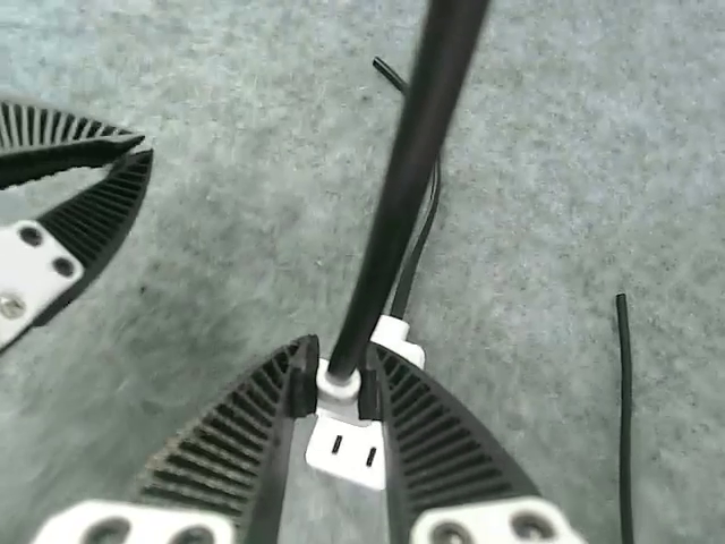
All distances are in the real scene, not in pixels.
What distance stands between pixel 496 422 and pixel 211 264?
134 millimetres

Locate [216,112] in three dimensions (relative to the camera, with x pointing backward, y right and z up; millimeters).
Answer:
(-255, -69, 76)

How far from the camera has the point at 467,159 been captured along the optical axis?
0.244 metres

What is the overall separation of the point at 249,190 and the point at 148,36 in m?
0.113

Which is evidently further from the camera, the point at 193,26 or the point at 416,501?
the point at 193,26

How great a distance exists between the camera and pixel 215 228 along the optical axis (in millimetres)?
230

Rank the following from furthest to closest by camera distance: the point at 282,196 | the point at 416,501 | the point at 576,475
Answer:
1. the point at 282,196
2. the point at 576,475
3. the point at 416,501

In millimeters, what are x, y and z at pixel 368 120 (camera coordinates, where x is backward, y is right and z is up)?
(-253, 6, 72)

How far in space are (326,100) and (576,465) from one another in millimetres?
196

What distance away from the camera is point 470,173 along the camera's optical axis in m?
0.240

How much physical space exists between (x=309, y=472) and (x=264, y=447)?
0.109 m

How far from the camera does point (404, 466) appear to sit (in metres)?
0.089

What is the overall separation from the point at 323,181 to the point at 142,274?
9.0cm

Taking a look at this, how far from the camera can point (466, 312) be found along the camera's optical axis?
0.217m

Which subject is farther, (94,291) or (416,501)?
(94,291)

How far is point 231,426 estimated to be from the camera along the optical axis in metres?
0.095

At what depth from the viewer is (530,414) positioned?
19.7 centimetres

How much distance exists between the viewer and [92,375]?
20.6 centimetres

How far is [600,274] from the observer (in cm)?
21.5

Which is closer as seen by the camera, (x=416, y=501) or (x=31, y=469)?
(x=416, y=501)

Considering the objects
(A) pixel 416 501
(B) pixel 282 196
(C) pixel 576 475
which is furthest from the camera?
(B) pixel 282 196

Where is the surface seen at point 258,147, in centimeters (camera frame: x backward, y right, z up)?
(-24.7, -4.7, 5.7)

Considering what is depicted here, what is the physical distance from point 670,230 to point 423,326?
0.375ft
